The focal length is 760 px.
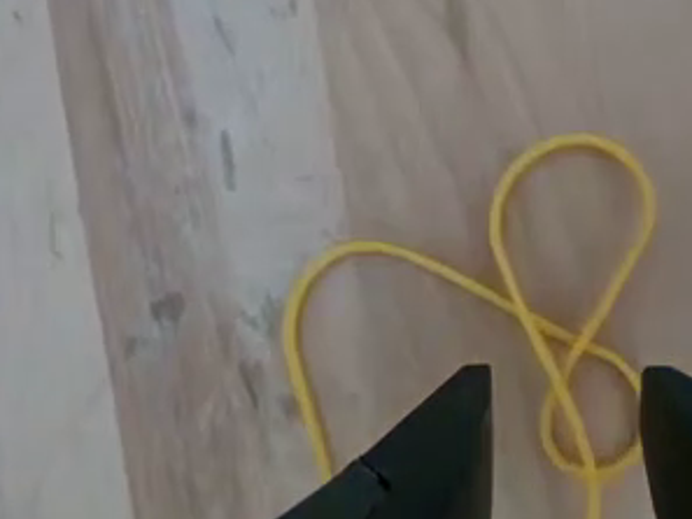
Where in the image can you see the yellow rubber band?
[560,375]

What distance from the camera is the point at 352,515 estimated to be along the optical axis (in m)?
0.07

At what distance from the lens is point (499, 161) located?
12.5cm

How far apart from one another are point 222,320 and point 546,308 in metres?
0.06

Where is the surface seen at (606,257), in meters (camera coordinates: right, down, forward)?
(0.044, 0.000, 0.121)

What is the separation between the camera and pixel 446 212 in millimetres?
127

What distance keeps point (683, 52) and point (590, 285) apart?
4.2 cm

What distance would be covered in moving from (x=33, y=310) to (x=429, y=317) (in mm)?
68

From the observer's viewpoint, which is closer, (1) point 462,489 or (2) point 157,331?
(1) point 462,489

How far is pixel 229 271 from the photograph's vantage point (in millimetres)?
134

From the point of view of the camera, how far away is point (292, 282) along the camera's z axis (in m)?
0.13

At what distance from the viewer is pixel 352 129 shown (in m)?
0.13

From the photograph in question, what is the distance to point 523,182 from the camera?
4.88 inches

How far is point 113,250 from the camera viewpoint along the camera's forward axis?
138mm

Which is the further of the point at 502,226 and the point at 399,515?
the point at 502,226

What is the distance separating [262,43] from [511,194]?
0.05 m

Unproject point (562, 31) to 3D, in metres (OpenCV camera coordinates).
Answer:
(0.036, -0.038, 0.122)

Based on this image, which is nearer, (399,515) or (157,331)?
(399,515)
